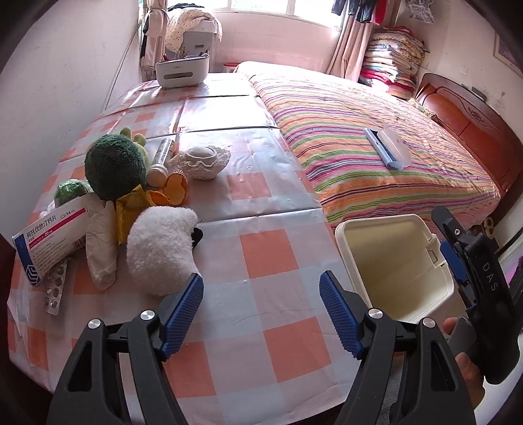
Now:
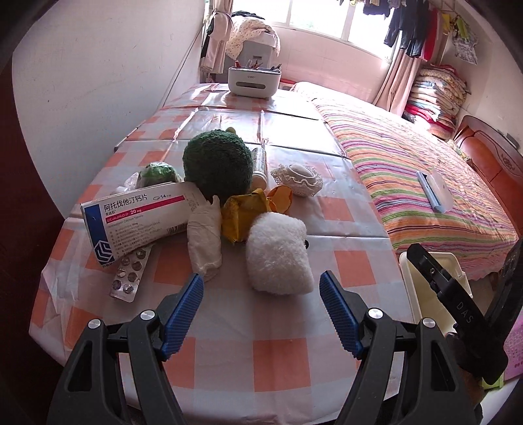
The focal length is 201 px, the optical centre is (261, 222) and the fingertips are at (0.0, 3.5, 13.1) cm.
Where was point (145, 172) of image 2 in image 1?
[56, 193]
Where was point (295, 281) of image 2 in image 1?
[169, 280]
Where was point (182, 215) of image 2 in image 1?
[84, 228]
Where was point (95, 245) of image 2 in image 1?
[26, 269]
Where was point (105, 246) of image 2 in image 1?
[32, 269]
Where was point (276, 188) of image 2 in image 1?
[168, 178]
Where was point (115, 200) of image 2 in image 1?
[34, 227]
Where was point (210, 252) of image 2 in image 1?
[101, 259]
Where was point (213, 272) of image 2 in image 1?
[112, 278]
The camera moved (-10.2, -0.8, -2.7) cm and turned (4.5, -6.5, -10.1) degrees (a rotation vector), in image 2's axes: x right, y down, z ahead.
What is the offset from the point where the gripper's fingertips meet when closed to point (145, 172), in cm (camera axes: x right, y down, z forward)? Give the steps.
Match in image 1: (56, 193)
Lens distortion: too large to triangulate
Depth by eye ≈ 22.7 cm
Right of the camera ≈ -15.2 cm
Down from the camera ≈ -6.6 cm
From the fingertips = (right, down, depth) - fingertips = (-15.2, -6.6, 22.7) - (0.0, 3.5, 13.1) = (-15.2, -10.1, 9.6) cm
Between the fingers? no
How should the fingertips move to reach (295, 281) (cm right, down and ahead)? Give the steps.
Match in image 1: (169, 280)
Lens distortion: too large to triangulate
Depth by eye ≈ 18.7 cm
Right of the camera ≈ 3.2 cm
Down from the camera ≈ 5.8 cm
From the fingertips = (right, down, depth) - fingertips = (3.2, 5.8, 18.7) - (0.0, 3.5, 13.1) = (3.2, 2.3, 5.6) cm
Between the fingers? no
